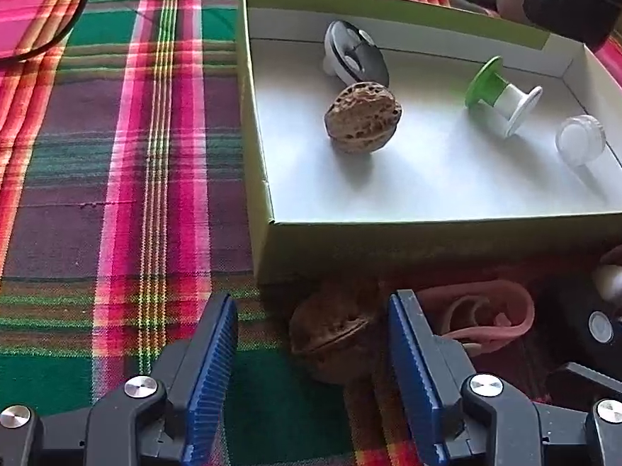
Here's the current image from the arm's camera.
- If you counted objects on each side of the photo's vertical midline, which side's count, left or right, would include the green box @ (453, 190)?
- right
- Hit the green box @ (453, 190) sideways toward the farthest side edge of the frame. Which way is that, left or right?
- left
